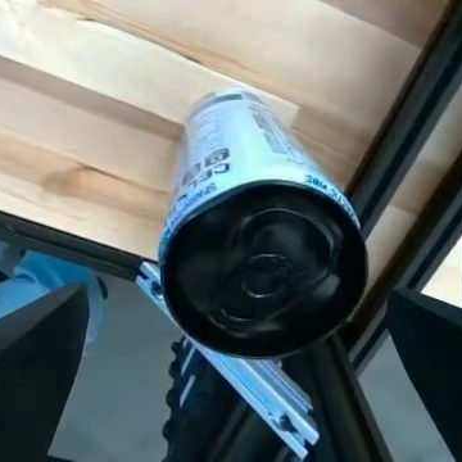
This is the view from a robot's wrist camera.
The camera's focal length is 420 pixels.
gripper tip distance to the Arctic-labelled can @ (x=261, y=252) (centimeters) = 1.4
